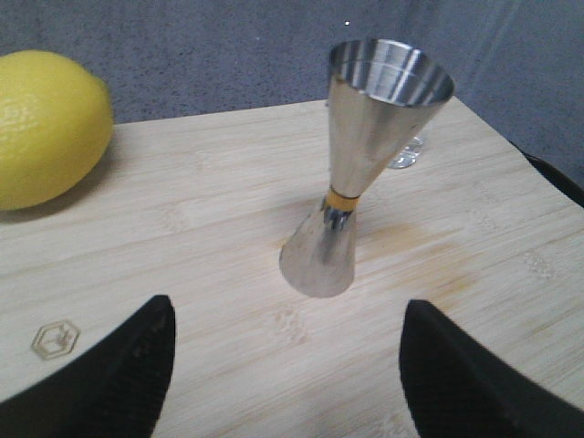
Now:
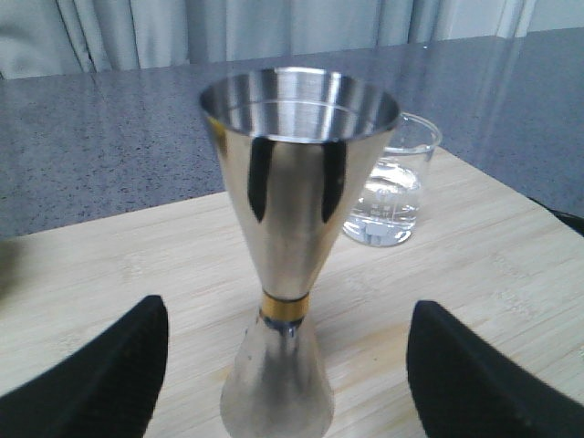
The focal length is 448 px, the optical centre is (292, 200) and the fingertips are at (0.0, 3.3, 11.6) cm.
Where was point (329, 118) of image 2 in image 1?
[403, 81]
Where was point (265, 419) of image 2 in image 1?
[315, 273]
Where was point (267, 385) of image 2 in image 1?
[322, 251]
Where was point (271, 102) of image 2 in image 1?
[368, 62]
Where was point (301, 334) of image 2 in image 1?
[348, 221]
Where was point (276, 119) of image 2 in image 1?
[367, 75]
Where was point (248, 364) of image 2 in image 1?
[310, 237]
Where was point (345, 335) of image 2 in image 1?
[363, 228]
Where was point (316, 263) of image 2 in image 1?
[372, 178]
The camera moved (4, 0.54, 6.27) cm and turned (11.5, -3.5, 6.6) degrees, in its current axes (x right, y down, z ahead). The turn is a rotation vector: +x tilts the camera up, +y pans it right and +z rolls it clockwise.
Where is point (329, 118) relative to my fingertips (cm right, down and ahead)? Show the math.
Match in image 1: (403, 81)
Lens distortion: small
Without the rotation = (403, 81) rotated by (-11.5, 3.5, -6.6) degrees = (419, 159)
Parallax in x = 419 - 329 = 90 px
Pixels from centre = 419 - 292 = 127 px
Depth = (focal length · move right - pixels from centre · move ahead) / parallax = (448 · 4 - 127 · 6.27) / 90 = (1792 - 796.29) / 90 = 995.71 / 90 = 11.1 cm
Right of the camera = (x - centre x) · depth / focal length = (329 - 292) · 11.1 / 448 = 0.9 cm
Down from the camera = (y - centre y) · depth / focal length = (118 - 200) · 11.1 / 448 = -2.0 cm
Offset = (right, down, depth) - fingertips = (0.9, -2.0, 11.1) - (0.0, 3.3, 11.6) = (0.9, -5.3, -0.5) cm
Between the fingers? no
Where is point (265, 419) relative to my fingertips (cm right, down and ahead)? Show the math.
Match in image 1: (315, 273)
Lens distortion: small
Without the rotation = (315, 273) rotated by (-11.5, 3.5, -6.6) degrees = (359, 365)
Parallax in x = 359 - 265 = 94 px
Pixels from centre = 359 - 292 = 67 px
Depth = (focal length · move right - pixels from centre · move ahead) / parallax = (448 · 4 - 67 · 6.27) / 94 = (1792 - 420.09) / 94 = 1371.91 / 94 = 14.6 cm
Right of the camera = (x - centre x) · depth / focal length = (265 - 292) · 14.6 / 448 = -0.9 cm
Down from the camera = (y - centre y) · depth / focal length = (419 - 200) · 14.6 / 448 = 7.1 cm
Offset = (right, down, depth) - fingertips = (-0.9, 7.1, 14.6) - (0.0, 3.3, 11.6) = (-0.9, 3.8, 3.0) cm
Between the fingers? no
